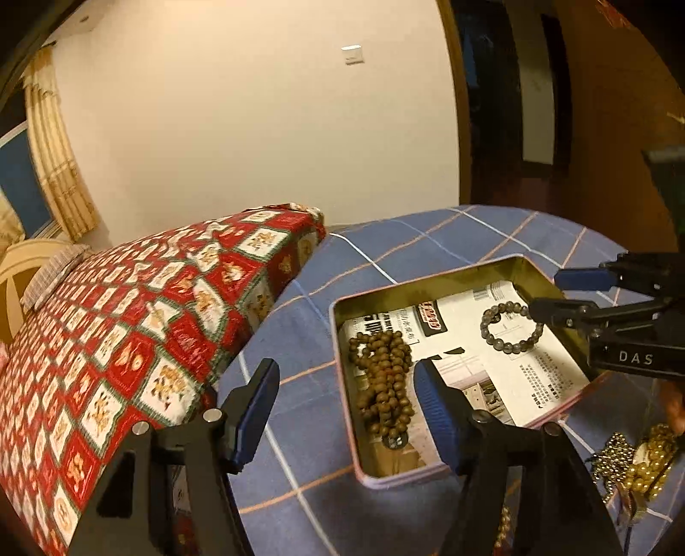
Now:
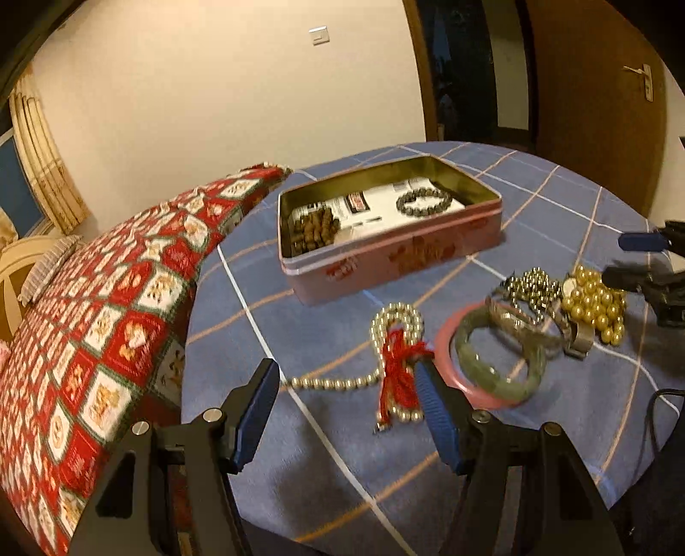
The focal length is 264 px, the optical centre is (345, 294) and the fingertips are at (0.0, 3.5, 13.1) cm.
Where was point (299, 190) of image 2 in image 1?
[361, 297]
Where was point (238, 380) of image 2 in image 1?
out of view
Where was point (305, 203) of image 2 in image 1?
[363, 313]
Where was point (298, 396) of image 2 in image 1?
out of view
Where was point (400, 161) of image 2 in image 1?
[488, 263]
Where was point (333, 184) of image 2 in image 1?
[404, 290]
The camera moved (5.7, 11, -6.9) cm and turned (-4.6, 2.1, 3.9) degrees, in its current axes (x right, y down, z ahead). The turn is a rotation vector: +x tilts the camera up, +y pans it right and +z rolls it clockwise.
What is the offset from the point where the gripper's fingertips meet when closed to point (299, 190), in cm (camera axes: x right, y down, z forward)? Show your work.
In image 1: (361, 297)
Lens distortion: too large to triangulate
Estimated depth ≈ 29.5 cm
Right of the camera ≈ -5.5 cm
Down from the camera ≈ -12.5 cm
From the fingertips = (right, down, depth) - fingertips = (-5.5, -12.5, 29.5) - (0.0, 3.5, 13.1) = (-5.5, -16.0, 16.4) cm
Is that point where the fingertips would close? no
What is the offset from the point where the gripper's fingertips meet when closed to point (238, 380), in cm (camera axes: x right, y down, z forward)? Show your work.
In image 1: out of view, so can't triangulate
Estimated depth ≈ 16.5 cm
Right of the camera ≈ -7.4 cm
Down from the camera ≈ 5.9 cm
From the fingertips = (right, down, depth) - fingertips = (-7.4, 5.9, 16.5) - (0.0, 3.5, 13.1) = (-7.4, 2.4, 3.4) cm
Is that point where the fingertips would close? no
